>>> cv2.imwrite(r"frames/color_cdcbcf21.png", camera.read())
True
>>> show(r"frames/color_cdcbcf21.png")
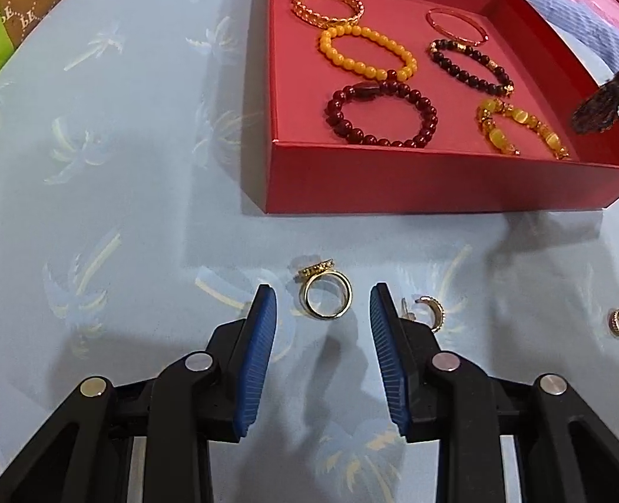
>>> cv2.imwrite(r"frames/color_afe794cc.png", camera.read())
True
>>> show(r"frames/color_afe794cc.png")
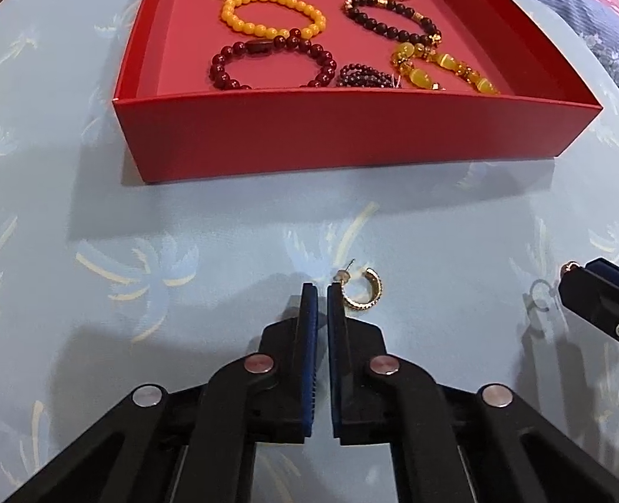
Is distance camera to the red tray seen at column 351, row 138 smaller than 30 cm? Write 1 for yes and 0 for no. 1
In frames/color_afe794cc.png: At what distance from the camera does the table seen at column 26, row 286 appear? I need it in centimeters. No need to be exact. That's 12 cm.
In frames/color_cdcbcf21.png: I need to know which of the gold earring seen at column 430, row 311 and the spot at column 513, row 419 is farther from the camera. That would be the gold earring seen at column 430, row 311.
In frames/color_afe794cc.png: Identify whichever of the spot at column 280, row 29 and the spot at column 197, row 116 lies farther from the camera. The spot at column 280, row 29.
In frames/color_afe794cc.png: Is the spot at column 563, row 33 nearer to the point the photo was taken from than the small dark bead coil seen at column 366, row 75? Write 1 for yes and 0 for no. 0
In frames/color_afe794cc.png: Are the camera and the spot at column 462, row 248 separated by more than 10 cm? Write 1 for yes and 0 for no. 1
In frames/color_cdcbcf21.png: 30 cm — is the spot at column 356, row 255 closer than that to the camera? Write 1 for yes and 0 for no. 1
